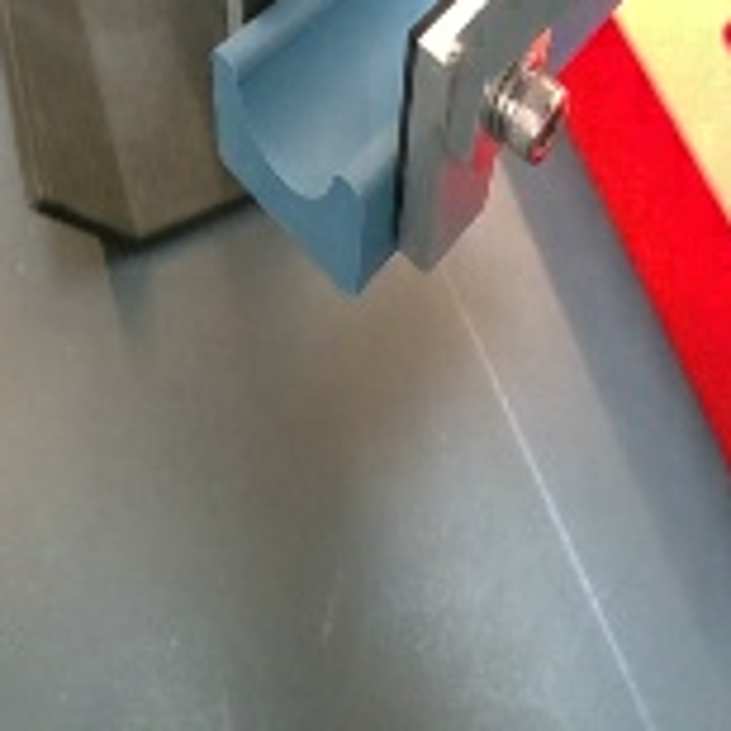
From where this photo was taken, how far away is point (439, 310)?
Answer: About 26.2 centimeters from the camera.
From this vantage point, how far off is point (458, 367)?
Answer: About 25.4 centimeters from the camera.
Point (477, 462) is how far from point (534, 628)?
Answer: Straight line: 4.1 centimeters.
